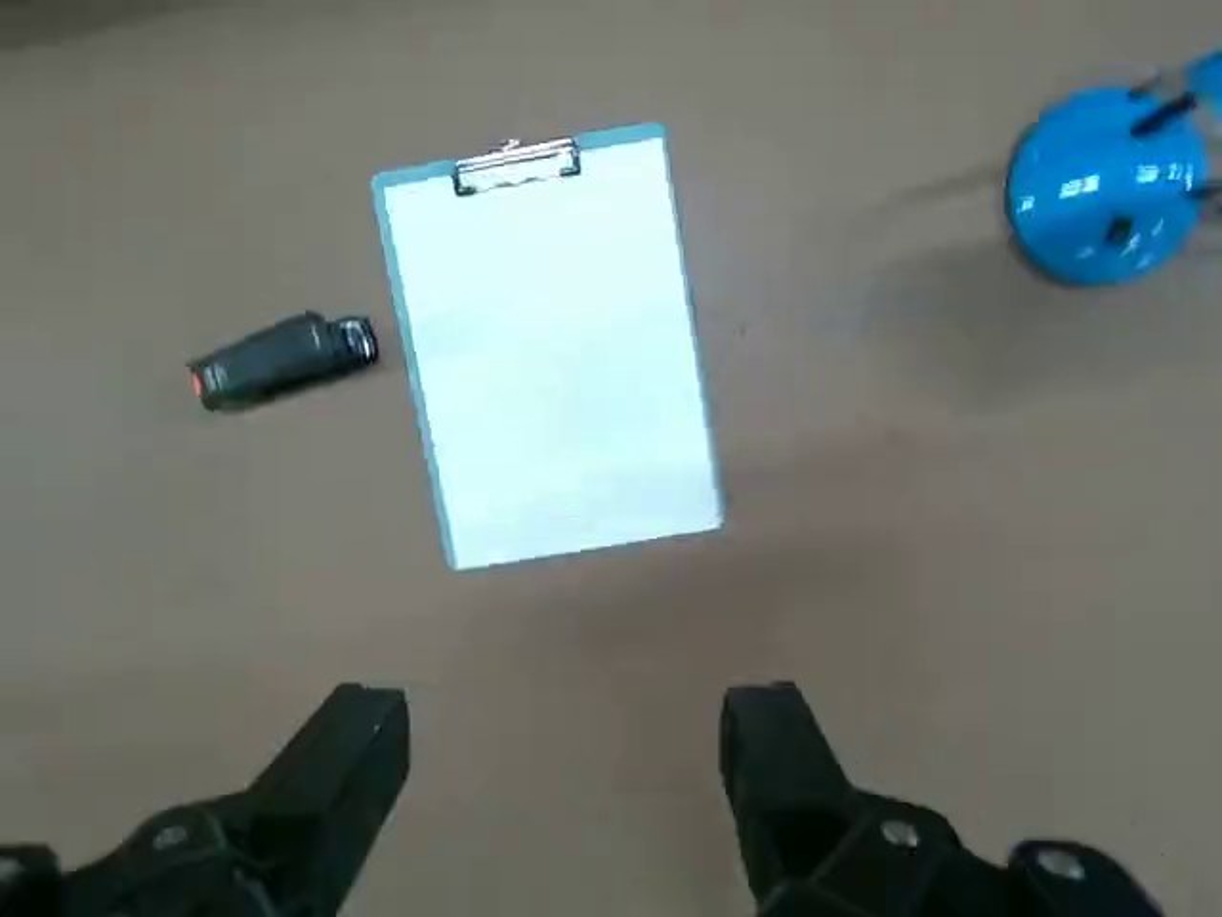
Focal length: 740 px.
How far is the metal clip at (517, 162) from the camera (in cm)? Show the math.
True size: about 9.3 cm
Endpoints: (453, 174), (577, 151)
Size in the image = sqrt((577 - 453)^2 + (174 - 151)^2) = 126 px
Depth = focal length * true size / size in the image = 740 * 9.3 / 126 = 54.6 cm
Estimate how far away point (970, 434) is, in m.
0.565
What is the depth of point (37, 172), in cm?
55.8
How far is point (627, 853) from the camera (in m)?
0.617
